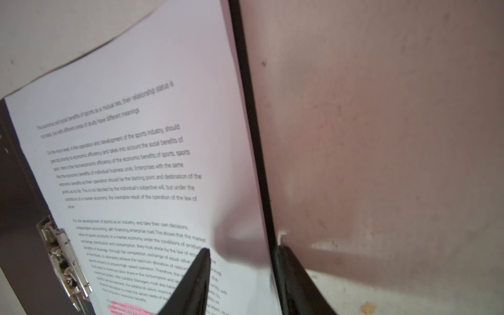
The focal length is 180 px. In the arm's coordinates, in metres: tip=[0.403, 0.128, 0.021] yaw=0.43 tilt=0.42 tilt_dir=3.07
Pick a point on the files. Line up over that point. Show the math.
Files: pixel (136, 163)
Spot straight below the gripper: (245, 249)
Offset right in the image ≈ -0.068 m
Offset up in the image ≈ 0.041 m
Image right, in the arm's axes = (cos(yaw), sin(yaw)) = (cos(0.43), sin(0.43)) = (0.909, 0.417)
Image up, in the arm's axes = (-sin(yaw), cos(yaw)) = (-0.417, 0.909)
Move = offset right · image right + offset up · image up = -0.068 · (0.909, 0.417) + 0.041 · (-0.417, 0.909) = (-0.079, 0.009) m
New position = tip + move = (0.403, 0.128) + (-0.079, 0.009) = (0.324, 0.137) m
Distance to move = √((-0.079)² + 0.009²) = 0.080 m
Lined up before moving (within 0.02 m)? 0.080 ≥ 0.02, so no
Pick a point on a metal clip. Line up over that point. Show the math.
Metal clip: pixel (65, 258)
Spot straight below the gripper: (245, 249)
Offset right in the image ≈ -0.188 m
Offset up in the image ≈ -0.065 m
Image right, in the arm's axes = (cos(yaw), sin(yaw)) = (cos(0.43), sin(0.43)) = (0.909, 0.417)
Image up, in the arm's axes = (-sin(yaw), cos(yaw)) = (-0.417, 0.909)
Move = offset right · image right + offset up · image up = -0.188 · (0.909, 0.417) + (-0.065) · (-0.417, 0.909) = (-0.144, -0.137) m
New position = tip + move = (0.403, 0.128) + (-0.144, -0.137) = (0.259, -0.009) m
Distance to move = √((-0.144)² + (-0.137)²) = 0.199 m
Lined up before moving (within 0.02 m)? 0.199 ≥ 0.02, so no
